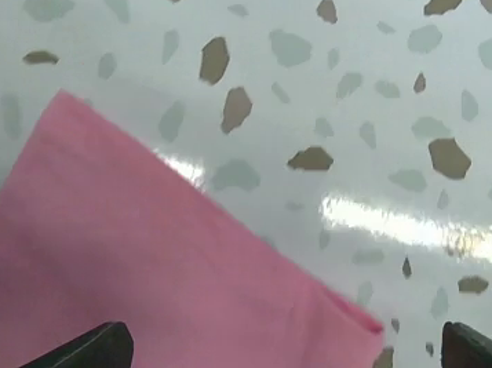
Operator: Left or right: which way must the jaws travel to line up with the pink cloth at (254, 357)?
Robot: Left.
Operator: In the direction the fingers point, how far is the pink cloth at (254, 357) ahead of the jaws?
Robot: 4.4 cm.
